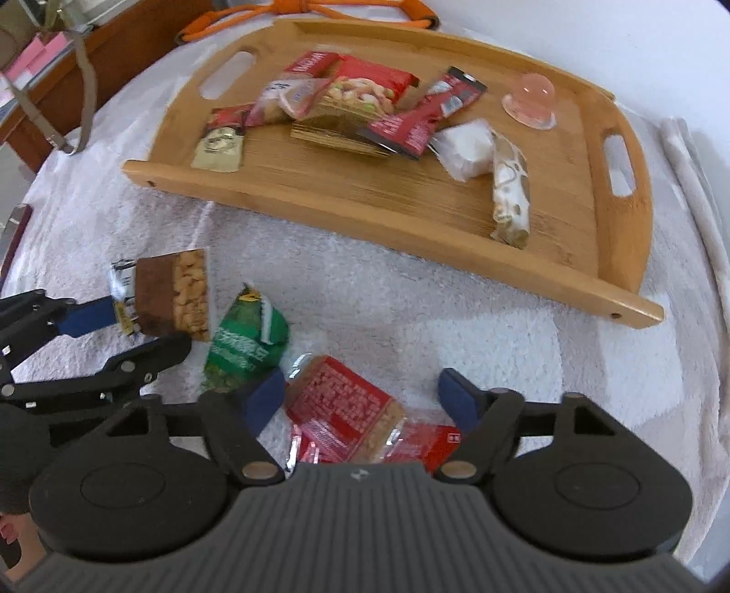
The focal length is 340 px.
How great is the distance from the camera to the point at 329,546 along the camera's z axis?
0.039 metres

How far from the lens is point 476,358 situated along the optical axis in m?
0.170

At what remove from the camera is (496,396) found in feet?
0.297

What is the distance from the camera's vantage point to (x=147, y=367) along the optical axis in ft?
0.468

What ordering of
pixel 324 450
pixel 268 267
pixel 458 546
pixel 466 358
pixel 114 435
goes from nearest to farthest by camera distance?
pixel 458 546, pixel 114 435, pixel 324 450, pixel 466 358, pixel 268 267

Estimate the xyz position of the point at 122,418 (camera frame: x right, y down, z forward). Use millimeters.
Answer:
(-61, 33, 68)

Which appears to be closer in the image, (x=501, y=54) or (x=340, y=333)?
(x=340, y=333)

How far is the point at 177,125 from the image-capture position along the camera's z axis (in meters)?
0.216

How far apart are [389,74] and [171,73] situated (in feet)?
1.064

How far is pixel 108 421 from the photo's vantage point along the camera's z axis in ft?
0.213

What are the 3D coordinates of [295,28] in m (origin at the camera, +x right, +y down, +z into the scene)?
(-0.072, -0.292, 0.290)

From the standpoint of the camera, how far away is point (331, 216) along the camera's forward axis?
6.97 inches

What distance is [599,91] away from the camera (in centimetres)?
22.8

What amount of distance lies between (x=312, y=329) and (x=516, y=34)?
1.528ft

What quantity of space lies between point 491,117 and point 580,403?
0.762 feet

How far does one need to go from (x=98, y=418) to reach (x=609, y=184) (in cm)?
32.3

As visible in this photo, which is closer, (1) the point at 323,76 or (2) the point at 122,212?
(2) the point at 122,212

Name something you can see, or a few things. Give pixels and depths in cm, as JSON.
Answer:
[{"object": "red packet", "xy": [340, 406], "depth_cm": 12.9}, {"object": "towel", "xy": [502, 319], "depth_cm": 17.6}, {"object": "pea packet", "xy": [244, 347], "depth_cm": 15.1}, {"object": "peanut packet", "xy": [171, 292], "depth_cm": 17.0}, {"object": "tray", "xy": [411, 219], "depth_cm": 17.0}]
